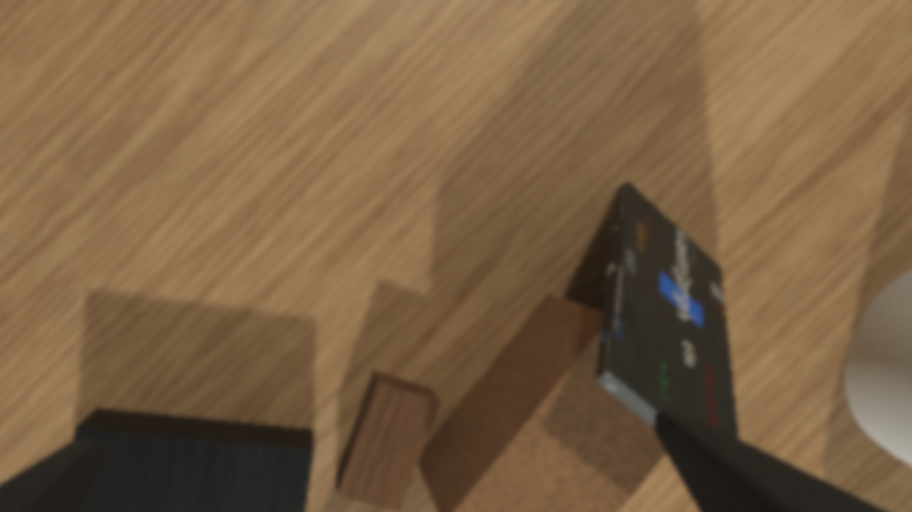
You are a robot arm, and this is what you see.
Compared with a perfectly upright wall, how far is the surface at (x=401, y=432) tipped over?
About 90°

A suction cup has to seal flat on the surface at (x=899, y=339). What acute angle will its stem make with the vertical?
About 85°

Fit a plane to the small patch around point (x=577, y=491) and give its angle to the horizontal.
About 0°

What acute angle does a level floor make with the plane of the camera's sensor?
About 13°

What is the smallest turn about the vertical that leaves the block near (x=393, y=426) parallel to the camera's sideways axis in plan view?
About 69°

